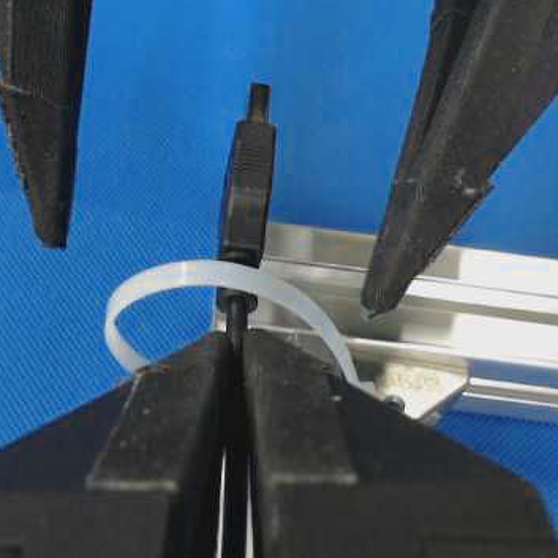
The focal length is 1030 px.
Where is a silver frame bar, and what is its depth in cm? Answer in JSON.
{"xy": [557, 340], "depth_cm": 21.7}
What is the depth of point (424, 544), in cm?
8.2
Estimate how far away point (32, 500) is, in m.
0.090
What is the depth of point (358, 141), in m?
0.275
